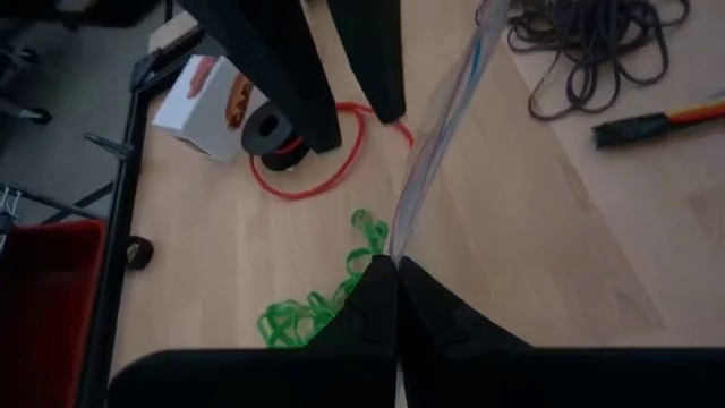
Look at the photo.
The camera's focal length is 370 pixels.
range delta pixel [18, 56] minus pixel [117, 173]: 269.1 cm
viewer distance to pixel [488, 156]: 28.4 cm
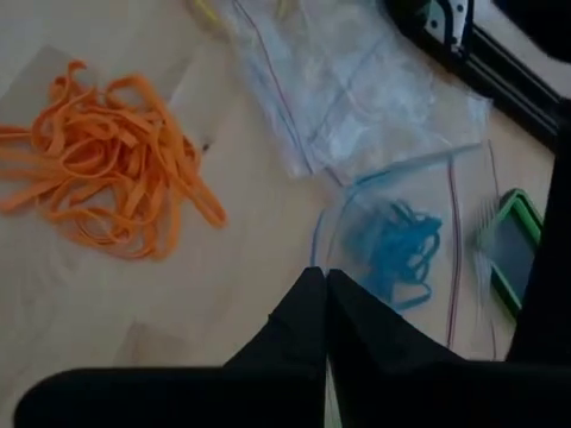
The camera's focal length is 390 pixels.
range delta pixel [553, 92] minus pixel [130, 246]: 24.9 cm
viewer distance to pixel [390, 225]: 34.8 cm
